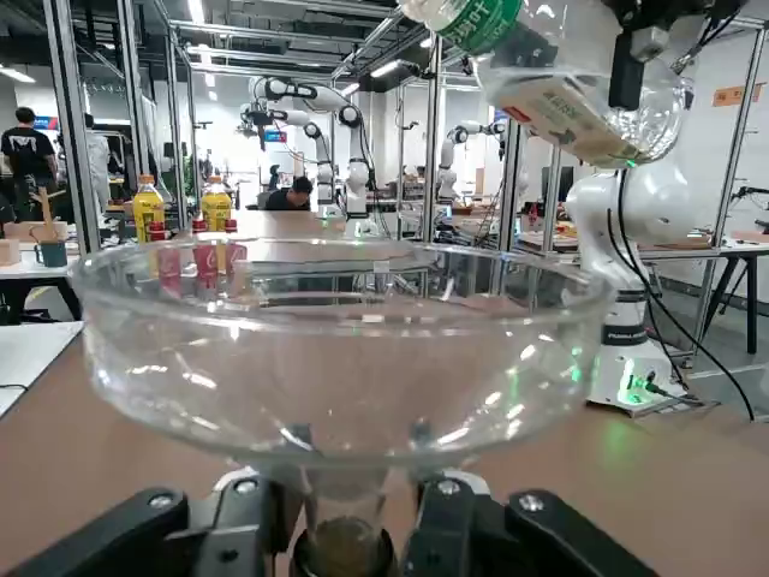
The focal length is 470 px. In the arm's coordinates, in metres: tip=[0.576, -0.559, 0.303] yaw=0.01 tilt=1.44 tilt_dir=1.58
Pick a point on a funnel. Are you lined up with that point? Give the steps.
Funnel: at (349, 367)
Going straight down, the gripper lands: below the image
Gap right in the image ≈ 0.002 m
Gap up in the image ≈ -0.055 m, ignoring height (the point only appears above the landing spot because of the viewpoint)
Image right, in the arm's axes = (cos(yaw), sin(yaw)) = (cos(0.01), sin(0.01)) = (1.000, 0.010)
Image up, in the arm's axes = (-sin(yaw), cos(yaw)) = (-0.010, 1.000)
Move = gap right × image right + gap up × image up = 0.002 × (1.000, 0.010) + (-0.055) × (-0.010, 1.000) = (0.003, -0.055) m
Goal = tip + move = (0.576, -0.559) + (0.003, -0.055) = (0.579, -0.614) m
Distance to move = √(0.003² + (-0.055)²) = 0.055 m
Lined up (within 0.02 m)? 0.055 ≥ 0.02, so no
